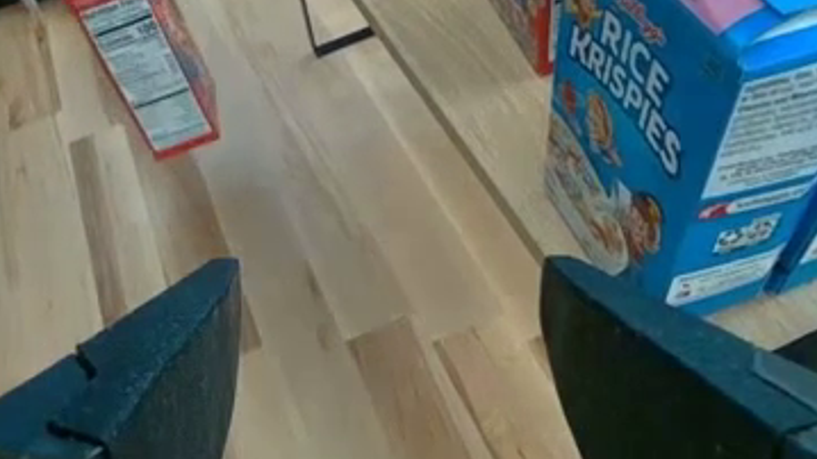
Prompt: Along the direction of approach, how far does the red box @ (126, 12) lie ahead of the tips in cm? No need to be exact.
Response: I'd say 29 centimetres.

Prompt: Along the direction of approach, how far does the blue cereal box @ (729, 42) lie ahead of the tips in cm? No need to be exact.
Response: I'd say 6 centimetres.

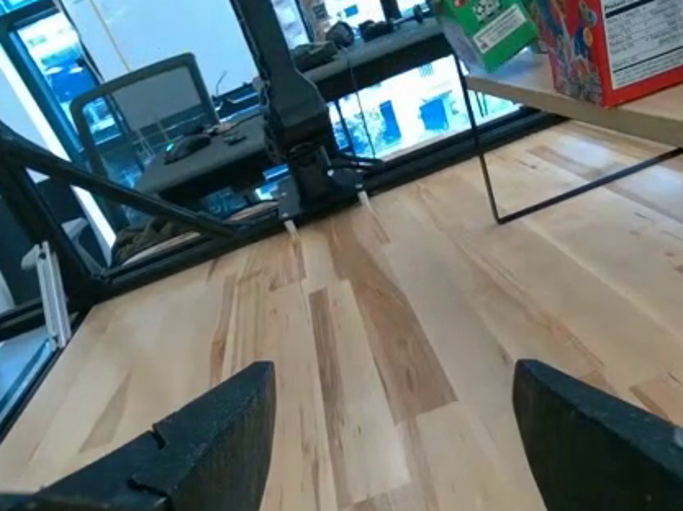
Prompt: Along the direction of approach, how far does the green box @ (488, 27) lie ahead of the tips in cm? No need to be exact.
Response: I'd say 33 centimetres.

